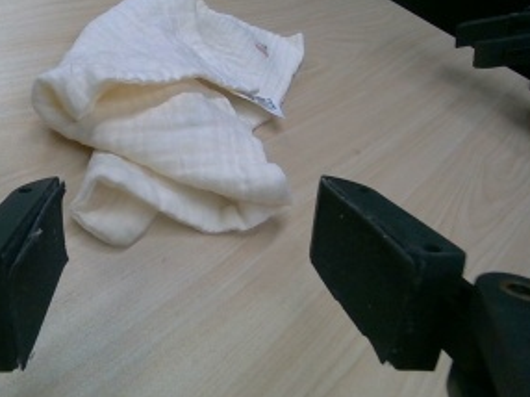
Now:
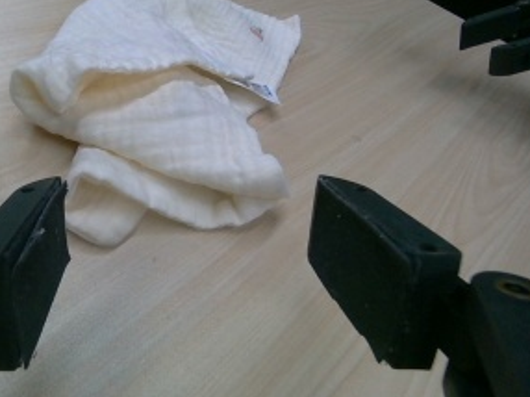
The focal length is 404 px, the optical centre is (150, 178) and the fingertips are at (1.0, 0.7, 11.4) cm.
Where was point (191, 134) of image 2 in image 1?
[200, 143]
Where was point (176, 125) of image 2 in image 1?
[186, 133]
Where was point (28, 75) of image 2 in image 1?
[50, 83]
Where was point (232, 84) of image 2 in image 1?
[238, 97]
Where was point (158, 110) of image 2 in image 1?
[169, 119]
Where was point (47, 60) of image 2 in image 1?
[67, 70]
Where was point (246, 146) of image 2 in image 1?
[252, 155]
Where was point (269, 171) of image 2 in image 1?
[273, 179]
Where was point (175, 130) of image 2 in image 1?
[185, 139]
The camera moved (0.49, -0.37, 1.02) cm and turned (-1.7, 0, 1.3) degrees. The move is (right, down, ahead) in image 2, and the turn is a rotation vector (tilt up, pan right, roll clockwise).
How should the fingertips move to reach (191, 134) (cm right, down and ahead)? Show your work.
Match in image 1: (200, 143)
Lens distortion: small
With the camera's turn undone = (200, 143) rotated by (1.7, 0, -1.3) degrees = (199, 130)
Disparity in x = 199 - 191 = 8 px, too small to triangulate
Depth ~ 18.8 cm
Right of the camera = (x - centre x) * depth / focal length = (191 - 150) * 18.8 / 404 = 1.9 cm
Down from the camera = (y - centre y) * depth / focal length = (134 - 178) * 18.8 / 404 = -2.0 cm
Offset = (right, down, depth) - fingertips = (1.9, -2.0, 18.8) - (1.0, 0.7, 11.4) = (0.9, -2.7, 7.4) cm
Would closing now pinch that exact spot? no
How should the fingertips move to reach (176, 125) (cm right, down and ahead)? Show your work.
Match in image 1: (186, 133)
Lens distortion: small
With the camera's turn undone = (186, 133) rotated by (1.7, 0, -1.3) degrees = (185, 120)
Disparity in x = 185 - 176 = 9 px, too small to triangulate
Depth ~ 19.0 cm
Right of the camera = (x - centre x) * depth / focal length = (176 - 150) * 19.0 / 404 = 1.2 cm
Down from the camera = (y - centre y) * depth / focal length = (125 - 178) * 19.0 / 404 = -2.5 cm
Offset = (right, down, depth) - fingertips = (1.2, -2.5, 19.0) - (1.0, 0.7, 11.4) = (0.2, -3.2, 7.6) cm
Would closing now pinch that exact spot? no
